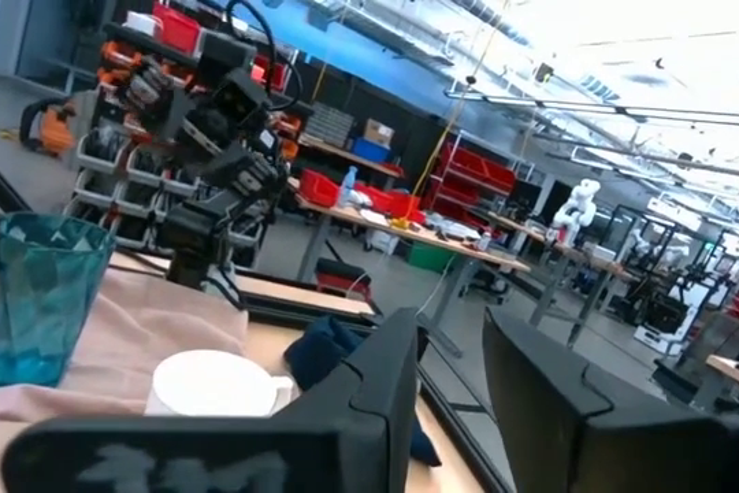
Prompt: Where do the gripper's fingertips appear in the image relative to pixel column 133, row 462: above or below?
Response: above

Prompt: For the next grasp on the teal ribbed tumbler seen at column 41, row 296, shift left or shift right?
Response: left

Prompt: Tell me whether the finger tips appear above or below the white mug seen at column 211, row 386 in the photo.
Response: above

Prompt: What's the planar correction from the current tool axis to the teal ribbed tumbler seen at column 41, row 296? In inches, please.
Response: 12.9 left, then 4.6 down

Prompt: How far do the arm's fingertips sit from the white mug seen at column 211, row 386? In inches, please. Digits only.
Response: 10.3

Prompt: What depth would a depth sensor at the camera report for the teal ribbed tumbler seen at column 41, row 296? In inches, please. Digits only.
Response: 15.1

